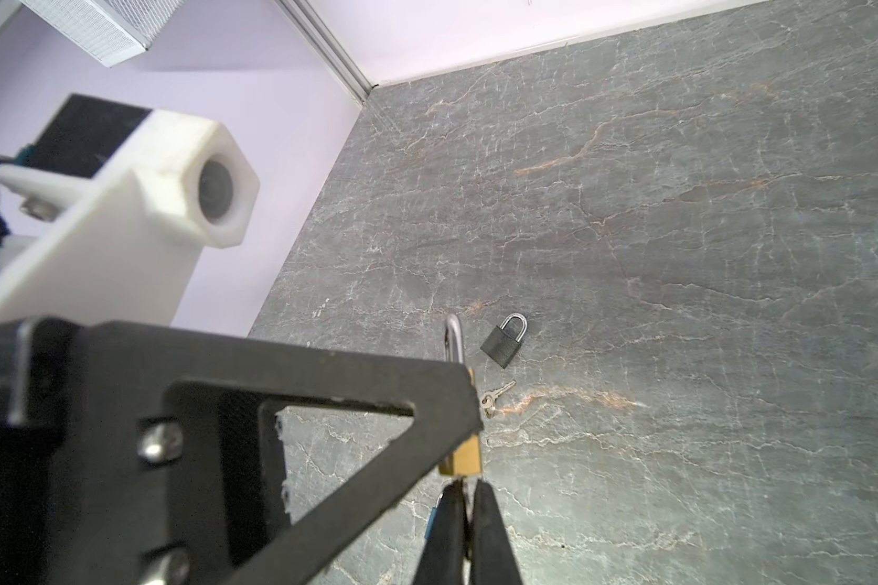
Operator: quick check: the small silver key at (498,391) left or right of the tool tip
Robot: right
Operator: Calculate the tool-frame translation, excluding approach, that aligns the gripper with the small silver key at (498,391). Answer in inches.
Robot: right by 1.4 / down by 5.4
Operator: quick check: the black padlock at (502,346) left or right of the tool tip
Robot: right
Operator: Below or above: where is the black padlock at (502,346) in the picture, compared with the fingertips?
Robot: above
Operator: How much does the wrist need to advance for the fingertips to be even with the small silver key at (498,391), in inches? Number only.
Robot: 8.1
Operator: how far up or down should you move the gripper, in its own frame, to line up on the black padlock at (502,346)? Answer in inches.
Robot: down by 4.1
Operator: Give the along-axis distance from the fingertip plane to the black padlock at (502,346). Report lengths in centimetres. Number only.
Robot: 22.9
